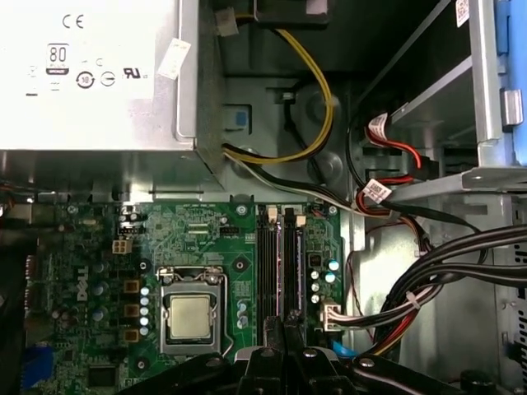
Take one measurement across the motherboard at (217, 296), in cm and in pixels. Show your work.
Physical size ≈ 23.0 cm
Edges: (43, 300), (342, 294)
Apparent size = √((342 − 43)² + (300 − 294)²) = 299 px
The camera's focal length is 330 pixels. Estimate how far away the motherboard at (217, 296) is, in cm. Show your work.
Depth = focal length × physical size ÷ apparent size = 330 × 23.0 ÷ 299 = 25.4 cm
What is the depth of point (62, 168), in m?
0.156
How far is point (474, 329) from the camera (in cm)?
27.9
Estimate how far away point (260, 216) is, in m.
0.256
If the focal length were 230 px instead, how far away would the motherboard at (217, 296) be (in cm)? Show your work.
Depth = focal length × physical size ÷ apparent size = 230 × 23.0 ÷ 299 = 17.7 cm
